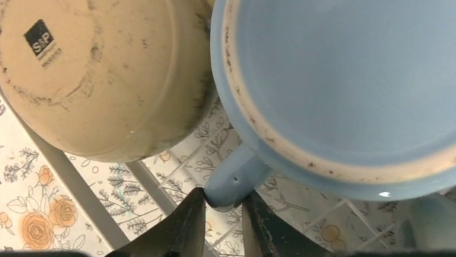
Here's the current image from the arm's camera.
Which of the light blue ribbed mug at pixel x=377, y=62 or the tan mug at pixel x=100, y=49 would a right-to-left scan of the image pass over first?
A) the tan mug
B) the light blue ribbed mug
B) the light blue ribbed mug
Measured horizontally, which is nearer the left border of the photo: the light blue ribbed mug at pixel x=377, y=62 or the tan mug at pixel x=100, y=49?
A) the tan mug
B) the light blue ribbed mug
A) the tan mug
